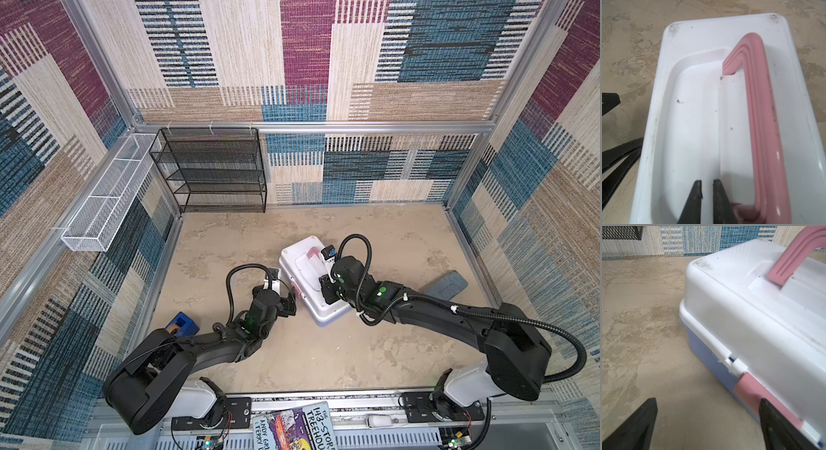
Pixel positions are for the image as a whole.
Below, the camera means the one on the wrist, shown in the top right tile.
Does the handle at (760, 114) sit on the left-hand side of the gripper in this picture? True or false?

False.

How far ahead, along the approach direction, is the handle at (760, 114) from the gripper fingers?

0.4 in.

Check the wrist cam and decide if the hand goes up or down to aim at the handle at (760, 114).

Up.

